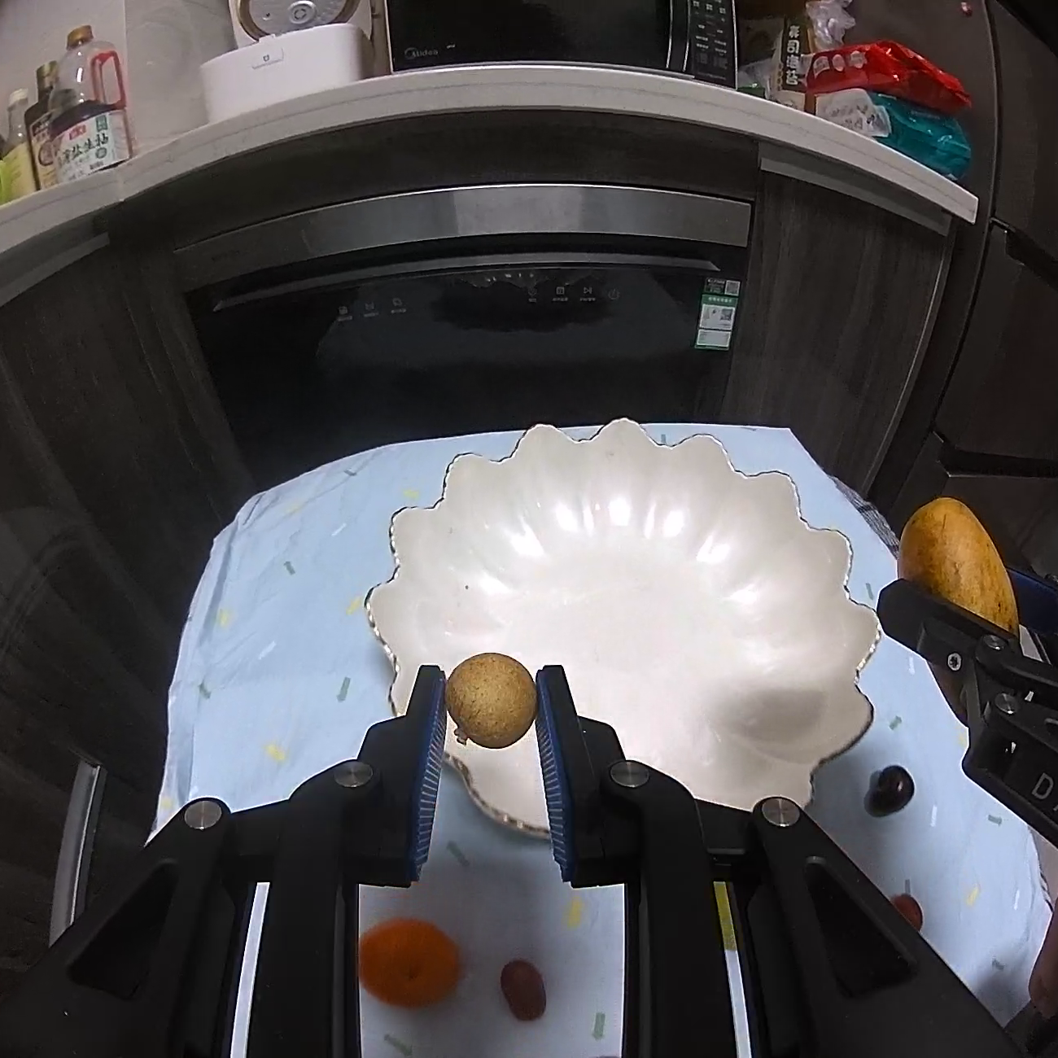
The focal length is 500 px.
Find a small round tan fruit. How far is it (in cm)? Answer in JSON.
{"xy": [488, 688], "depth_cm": 10.9}
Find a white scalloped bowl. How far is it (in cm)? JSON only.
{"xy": [701, 622], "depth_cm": 29.8}
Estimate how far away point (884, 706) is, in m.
0.241
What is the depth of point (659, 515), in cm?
34.2
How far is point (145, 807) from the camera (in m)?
0.346
